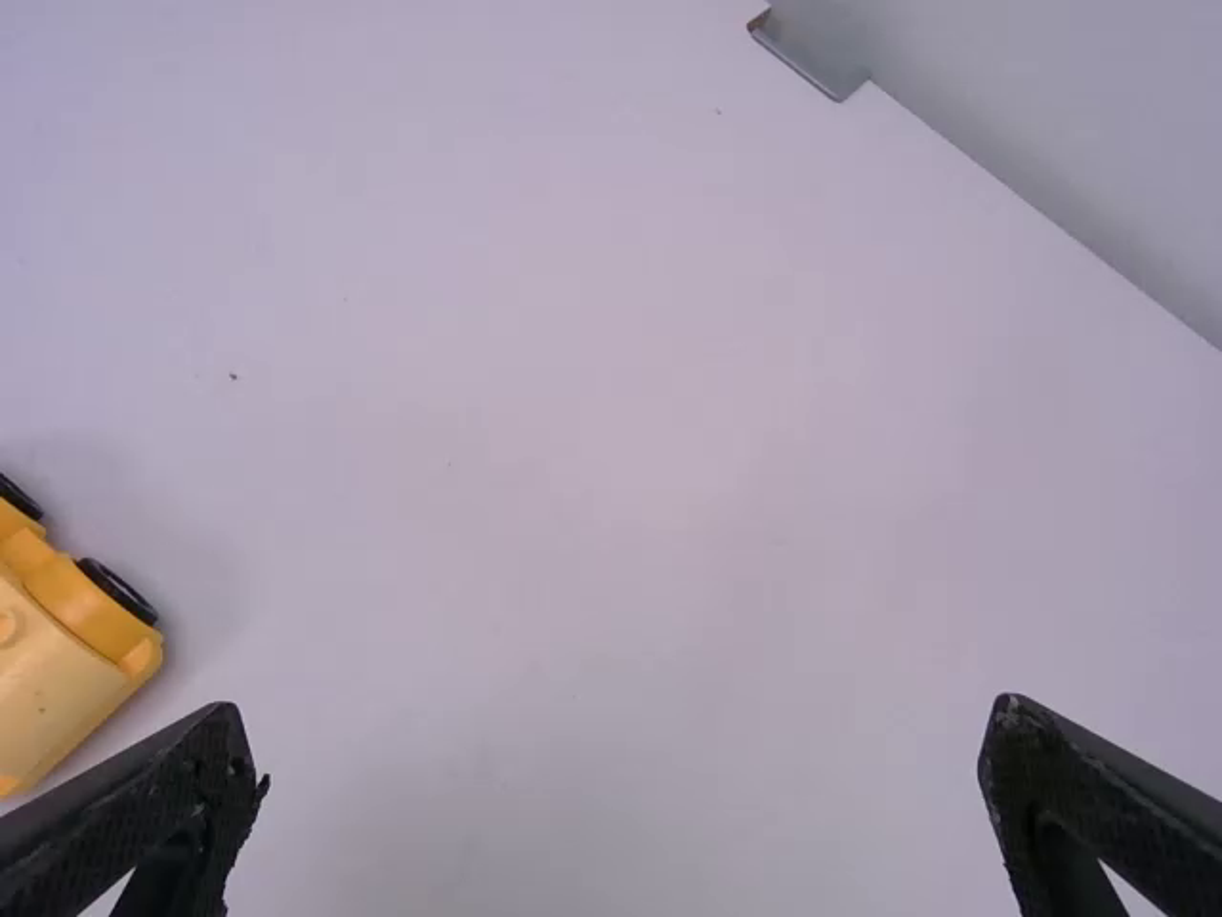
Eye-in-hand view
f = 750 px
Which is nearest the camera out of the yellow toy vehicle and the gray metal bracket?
yellow toy vehicle
